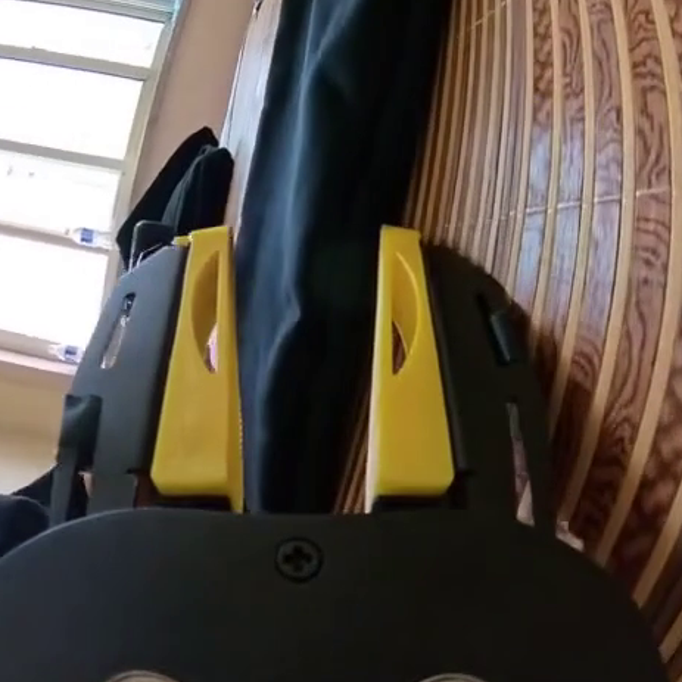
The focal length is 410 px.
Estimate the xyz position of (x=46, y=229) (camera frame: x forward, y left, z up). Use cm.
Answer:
(147.8, 130.1, 43.9)

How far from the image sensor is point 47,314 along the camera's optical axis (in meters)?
1.567

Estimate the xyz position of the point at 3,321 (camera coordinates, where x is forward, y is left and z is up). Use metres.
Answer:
(1.492, 1.519, 0.005)

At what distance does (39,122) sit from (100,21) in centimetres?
62.5

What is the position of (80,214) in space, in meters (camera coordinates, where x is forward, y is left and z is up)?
(1.527, 1.154, 0.517)

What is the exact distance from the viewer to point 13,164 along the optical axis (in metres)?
1.360

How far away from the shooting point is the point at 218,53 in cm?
142.3

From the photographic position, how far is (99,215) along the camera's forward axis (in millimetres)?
1560

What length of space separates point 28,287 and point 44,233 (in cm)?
26.5

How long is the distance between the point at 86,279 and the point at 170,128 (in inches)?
30.26

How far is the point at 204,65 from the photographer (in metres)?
1.417

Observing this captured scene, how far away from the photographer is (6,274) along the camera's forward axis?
1460 mm

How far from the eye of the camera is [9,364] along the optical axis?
138.4cm

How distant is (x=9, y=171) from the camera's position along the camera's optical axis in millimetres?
1359

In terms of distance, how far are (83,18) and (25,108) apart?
0.564 meters

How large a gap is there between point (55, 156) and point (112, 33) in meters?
0.713

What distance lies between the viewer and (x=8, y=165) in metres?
1.350
